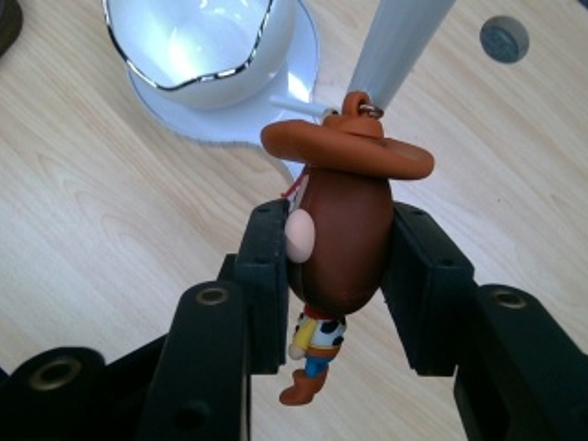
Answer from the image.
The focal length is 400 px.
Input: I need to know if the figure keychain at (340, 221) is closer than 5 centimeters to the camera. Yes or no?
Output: no
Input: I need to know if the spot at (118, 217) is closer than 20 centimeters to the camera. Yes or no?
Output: no
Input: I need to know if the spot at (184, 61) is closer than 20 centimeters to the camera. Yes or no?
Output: no
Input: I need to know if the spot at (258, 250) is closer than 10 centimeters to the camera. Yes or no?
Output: yes
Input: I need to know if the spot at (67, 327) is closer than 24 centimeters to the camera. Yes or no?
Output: no
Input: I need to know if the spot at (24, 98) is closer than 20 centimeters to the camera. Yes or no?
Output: no
